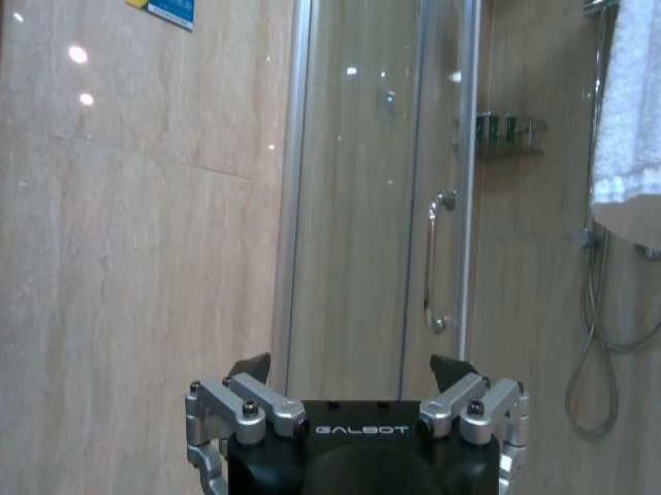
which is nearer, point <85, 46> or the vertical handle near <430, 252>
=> vertical handle near <430, 252>
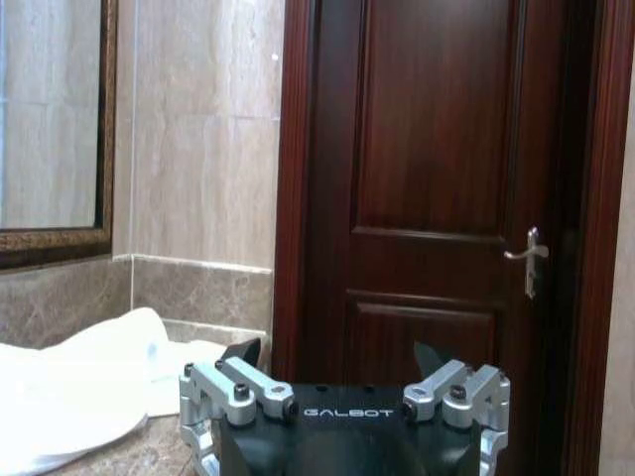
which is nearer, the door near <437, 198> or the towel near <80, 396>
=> towel
